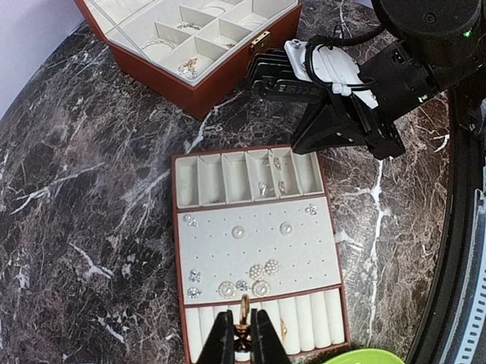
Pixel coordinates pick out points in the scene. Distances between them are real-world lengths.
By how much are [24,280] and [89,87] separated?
0.290 meters

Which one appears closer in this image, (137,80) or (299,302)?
(299,302)

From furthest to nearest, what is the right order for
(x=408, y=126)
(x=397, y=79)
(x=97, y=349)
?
(x=408, y=126)
(x=97, y=349)
(x=397, y=79)

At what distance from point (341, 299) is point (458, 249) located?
0.617ft

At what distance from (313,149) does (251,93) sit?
122mm

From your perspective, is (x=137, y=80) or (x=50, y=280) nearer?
(x=50, y=280)

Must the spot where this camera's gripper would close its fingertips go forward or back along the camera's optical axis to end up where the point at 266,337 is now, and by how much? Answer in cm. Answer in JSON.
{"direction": "back", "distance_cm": 2.3}

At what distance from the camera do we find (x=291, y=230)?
239 millimetres

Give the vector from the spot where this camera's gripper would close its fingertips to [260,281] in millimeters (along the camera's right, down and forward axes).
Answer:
(19, 36, 132)

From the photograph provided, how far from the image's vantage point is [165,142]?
0.981 ft

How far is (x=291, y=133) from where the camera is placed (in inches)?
11.86

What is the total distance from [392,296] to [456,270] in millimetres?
106

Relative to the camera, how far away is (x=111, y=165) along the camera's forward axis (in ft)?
0.952

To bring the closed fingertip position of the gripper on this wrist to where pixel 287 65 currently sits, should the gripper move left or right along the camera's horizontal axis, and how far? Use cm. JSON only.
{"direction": "right", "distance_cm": 3.0}

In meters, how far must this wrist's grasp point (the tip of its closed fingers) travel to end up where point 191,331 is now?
0.150

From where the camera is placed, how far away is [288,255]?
232mm

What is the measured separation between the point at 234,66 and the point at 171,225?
19.6cm

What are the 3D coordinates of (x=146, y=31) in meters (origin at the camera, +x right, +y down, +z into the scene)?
(-0.136, -0.229, 0.332)

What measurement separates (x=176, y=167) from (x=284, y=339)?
201 millimetres

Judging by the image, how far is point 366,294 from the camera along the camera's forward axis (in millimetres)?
236

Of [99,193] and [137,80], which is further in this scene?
[137,80]

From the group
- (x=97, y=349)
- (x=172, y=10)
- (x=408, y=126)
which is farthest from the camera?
(x=172, y=10)

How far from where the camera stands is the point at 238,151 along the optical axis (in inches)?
10.75

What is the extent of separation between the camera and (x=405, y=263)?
0.802 ft

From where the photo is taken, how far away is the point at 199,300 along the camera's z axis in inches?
8.60

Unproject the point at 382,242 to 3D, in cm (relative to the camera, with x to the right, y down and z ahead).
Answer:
(16.2, 6.7, 25.4)

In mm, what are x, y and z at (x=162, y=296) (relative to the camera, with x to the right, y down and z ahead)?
(-75, 115, 240)
